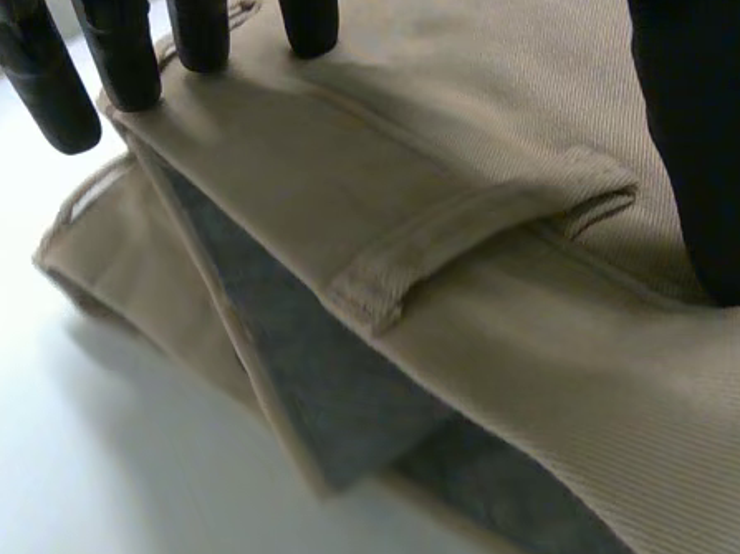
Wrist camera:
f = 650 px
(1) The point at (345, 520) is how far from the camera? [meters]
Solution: 0.245
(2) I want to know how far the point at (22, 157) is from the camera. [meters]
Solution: 0.469
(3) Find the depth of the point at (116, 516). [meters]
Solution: 0.260
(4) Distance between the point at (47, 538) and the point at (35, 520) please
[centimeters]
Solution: 1.2
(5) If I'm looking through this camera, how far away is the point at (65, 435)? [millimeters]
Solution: 291
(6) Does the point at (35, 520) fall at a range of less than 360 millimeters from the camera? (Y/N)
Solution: Y
